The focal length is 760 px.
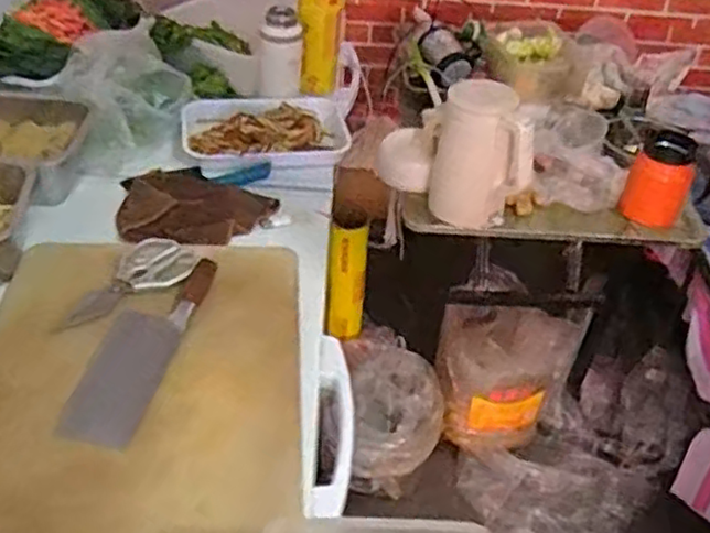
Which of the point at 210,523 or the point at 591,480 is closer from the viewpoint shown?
the point at 210,523

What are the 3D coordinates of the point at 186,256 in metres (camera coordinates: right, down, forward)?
(-0.252, -0.016, 1.134)

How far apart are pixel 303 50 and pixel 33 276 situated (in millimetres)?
683

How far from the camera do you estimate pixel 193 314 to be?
1054 mm

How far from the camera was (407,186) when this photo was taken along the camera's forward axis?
1.56m

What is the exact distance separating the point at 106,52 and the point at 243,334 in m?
0.68

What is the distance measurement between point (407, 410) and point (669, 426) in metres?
0.62

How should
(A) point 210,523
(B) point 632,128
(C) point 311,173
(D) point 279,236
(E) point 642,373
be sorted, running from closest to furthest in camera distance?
1. (A) point 210,523
2. (D) point 279,236
3. (C) point 311,173
4. (B) point 632,128
5. (E) point 642,373

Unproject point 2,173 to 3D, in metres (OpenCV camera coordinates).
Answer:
(-0.559, -0.148, 1.202)

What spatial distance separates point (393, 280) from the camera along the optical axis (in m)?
1.86

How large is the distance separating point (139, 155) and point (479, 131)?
602 millimetres

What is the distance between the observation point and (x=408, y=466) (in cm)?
172.9

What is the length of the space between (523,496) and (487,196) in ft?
2.65

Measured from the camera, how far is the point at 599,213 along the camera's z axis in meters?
1.45

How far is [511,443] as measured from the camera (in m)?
1.99

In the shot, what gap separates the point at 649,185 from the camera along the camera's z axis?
144.3cm

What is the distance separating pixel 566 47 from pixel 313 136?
2.352 ft

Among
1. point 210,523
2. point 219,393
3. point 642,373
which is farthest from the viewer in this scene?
point 642,373

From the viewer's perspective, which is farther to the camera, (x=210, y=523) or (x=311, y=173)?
(x=311, y=173)

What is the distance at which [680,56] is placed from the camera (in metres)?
1.71

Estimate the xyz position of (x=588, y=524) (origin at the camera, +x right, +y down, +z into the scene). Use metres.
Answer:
(0.571, 0.633, 1.855)

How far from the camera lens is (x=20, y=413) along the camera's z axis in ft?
2.93

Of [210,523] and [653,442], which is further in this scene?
[653,442]
